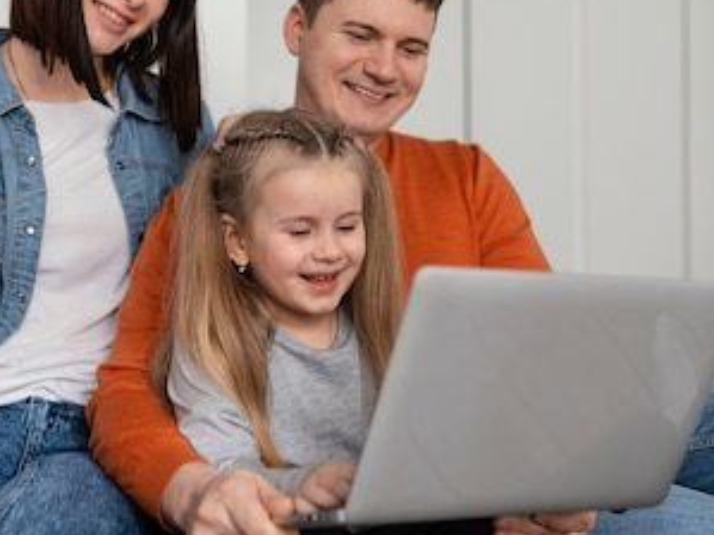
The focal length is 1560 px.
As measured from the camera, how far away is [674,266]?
4.46m

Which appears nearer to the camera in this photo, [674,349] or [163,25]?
[674,349]

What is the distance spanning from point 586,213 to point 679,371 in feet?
9.40

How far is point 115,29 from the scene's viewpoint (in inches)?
82.1

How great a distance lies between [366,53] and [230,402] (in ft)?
1.96

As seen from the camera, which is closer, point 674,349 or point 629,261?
point 674,349

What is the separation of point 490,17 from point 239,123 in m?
2.48

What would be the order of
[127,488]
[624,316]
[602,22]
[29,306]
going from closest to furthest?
[624,316] < [127,488] < [29,306] < [602,22]

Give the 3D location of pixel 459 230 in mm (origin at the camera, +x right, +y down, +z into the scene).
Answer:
(144, -52, 2186)

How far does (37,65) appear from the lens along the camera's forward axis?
7.14 feet

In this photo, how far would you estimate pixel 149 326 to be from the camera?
6.31 ft

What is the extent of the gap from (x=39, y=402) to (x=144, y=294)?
0.67 ft

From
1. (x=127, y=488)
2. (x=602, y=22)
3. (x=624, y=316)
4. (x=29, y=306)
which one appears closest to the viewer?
(x=624, y=316)

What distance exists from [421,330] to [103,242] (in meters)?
0.84

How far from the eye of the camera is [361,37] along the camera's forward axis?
2145 mm

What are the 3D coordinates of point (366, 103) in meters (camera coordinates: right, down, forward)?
(0.01, -0.23, 2.17)

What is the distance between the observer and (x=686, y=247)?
176 inches

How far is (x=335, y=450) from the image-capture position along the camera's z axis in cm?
182

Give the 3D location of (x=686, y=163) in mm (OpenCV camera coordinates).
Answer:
(946, -298, 4456)

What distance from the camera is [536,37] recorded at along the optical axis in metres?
4.32

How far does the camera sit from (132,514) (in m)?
1.80

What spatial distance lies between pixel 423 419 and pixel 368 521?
0.37 feet

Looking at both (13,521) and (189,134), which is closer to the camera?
(13,521)
